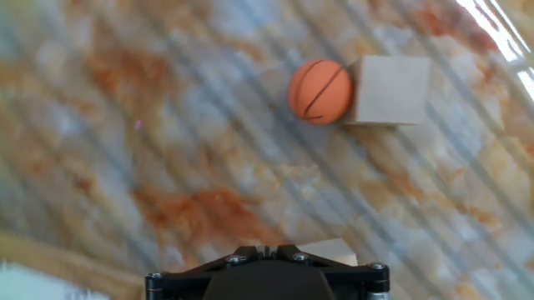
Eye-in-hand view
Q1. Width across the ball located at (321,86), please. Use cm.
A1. 5.7 centimeters

